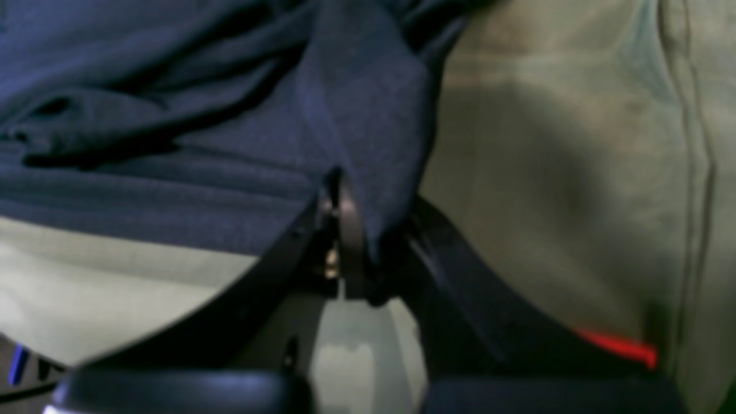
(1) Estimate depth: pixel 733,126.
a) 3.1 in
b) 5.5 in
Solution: b
